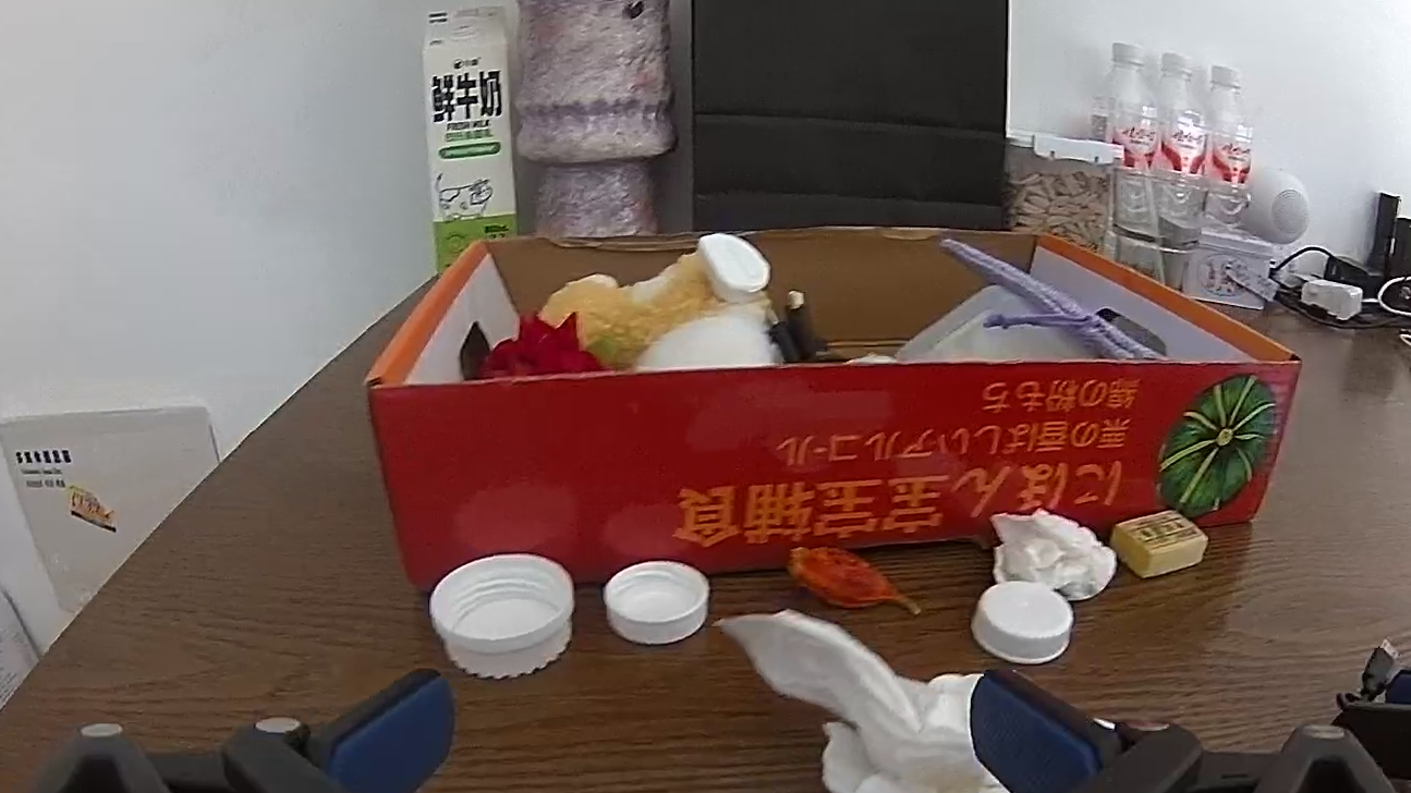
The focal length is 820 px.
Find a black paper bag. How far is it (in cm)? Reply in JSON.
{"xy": [847, 63], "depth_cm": 57.7}
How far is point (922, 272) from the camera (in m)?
0.450
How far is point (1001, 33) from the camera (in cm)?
54.8
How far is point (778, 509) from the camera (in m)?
0.246
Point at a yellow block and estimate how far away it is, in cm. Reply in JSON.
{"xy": [1159, 545], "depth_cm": 24.9}
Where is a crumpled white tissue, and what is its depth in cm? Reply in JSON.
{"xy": [896, 739], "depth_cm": 16.4}
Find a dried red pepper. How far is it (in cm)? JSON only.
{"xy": [847, 581], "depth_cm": 23.9}
